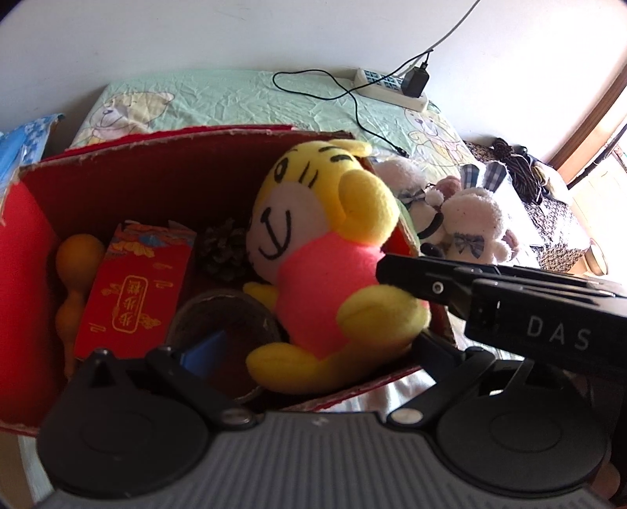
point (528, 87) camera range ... 664 mm
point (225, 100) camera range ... 429 mm
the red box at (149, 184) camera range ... 203 mm
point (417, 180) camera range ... 331 mm
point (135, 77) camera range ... 417 mm
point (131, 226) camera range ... 223 mm
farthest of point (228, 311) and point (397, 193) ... Point (397, 193)
